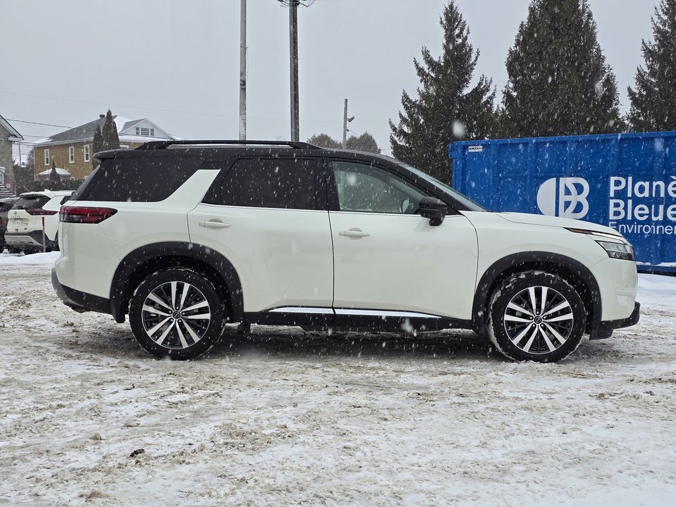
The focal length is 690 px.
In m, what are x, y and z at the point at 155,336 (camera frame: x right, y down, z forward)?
(-1.51, 0.69, 5.76)

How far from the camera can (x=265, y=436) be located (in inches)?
149

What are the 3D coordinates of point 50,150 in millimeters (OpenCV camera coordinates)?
(-30513, -10895, 73688)

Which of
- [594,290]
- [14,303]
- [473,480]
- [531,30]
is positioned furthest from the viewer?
[531,30]

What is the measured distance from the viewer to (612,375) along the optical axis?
5352 mm

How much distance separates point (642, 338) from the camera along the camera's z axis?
7047 millimetres

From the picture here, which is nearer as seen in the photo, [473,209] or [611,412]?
[611,412]

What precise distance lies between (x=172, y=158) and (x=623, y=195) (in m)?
9.35

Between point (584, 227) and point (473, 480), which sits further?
point (584, 227)

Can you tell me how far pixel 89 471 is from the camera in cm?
327

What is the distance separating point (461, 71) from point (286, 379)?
109 feet

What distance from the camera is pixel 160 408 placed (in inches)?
171

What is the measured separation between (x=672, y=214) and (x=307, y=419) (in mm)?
10248

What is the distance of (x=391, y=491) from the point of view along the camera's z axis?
3.06 m

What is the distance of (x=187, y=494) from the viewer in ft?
9.92

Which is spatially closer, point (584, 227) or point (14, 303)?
point (584, 227)

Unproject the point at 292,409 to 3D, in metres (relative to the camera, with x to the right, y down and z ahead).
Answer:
(-0.28, 0.97, 4.32)

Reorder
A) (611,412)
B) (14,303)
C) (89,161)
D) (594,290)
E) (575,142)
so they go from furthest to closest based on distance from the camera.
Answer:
(89,161) > (575,142) > (14,303) > (594,290) > (611,412)

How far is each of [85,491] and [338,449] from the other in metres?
1.24

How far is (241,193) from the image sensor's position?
19.3ft

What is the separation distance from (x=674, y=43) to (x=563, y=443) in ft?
121

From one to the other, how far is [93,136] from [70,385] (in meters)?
68.5

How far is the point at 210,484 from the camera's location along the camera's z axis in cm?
313
